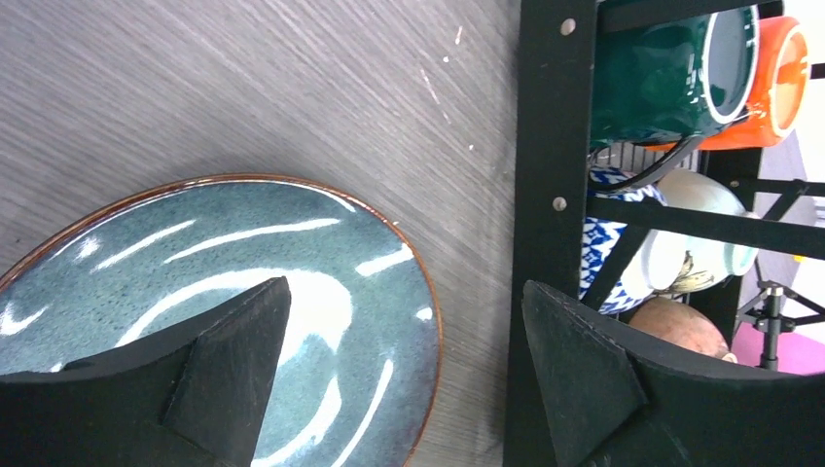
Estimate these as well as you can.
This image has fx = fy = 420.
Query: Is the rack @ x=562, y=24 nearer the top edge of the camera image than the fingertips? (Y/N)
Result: Y.
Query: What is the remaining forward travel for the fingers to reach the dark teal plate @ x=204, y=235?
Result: 3.1 centimetres from the fingertips.
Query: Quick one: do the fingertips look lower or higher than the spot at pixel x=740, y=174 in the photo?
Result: The fingertips are lower in the photo.
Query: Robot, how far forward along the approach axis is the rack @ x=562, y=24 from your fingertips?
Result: 14.8 centimetres forward.
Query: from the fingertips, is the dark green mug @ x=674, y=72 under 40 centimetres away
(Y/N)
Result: Y
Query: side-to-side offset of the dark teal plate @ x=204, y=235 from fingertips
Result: Approximately 8.4 centimetres left.
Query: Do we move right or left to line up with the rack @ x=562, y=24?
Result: Confirmed: right.
